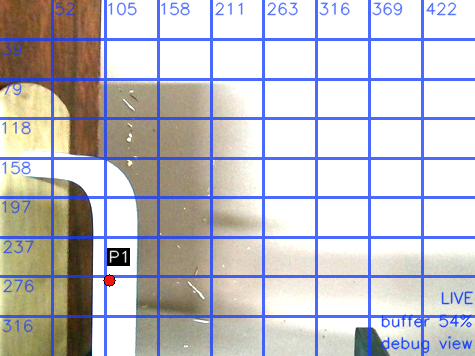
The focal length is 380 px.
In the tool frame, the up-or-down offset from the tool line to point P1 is four centimetres up.
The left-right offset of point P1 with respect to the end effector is four centimetres left.
